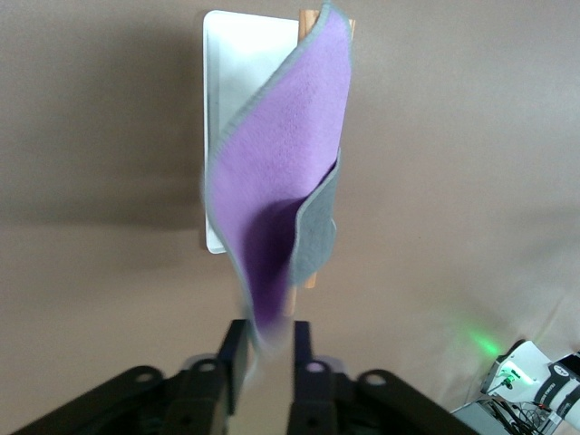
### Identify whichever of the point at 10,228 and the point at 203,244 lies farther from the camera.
point at 203,244

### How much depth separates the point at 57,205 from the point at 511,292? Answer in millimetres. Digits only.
563

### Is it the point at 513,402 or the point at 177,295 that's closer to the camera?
point at 177,295

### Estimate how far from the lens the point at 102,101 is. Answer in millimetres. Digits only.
289

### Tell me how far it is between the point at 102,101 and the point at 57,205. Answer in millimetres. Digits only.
100

